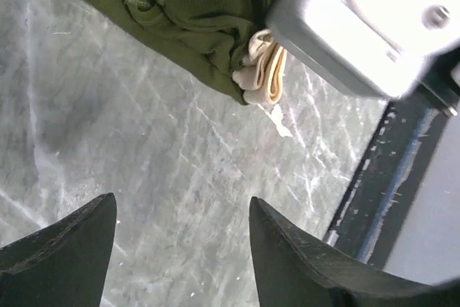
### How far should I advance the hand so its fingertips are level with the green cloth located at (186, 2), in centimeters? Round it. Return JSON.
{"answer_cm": 12}

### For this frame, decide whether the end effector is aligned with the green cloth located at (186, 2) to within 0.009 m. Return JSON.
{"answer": false}

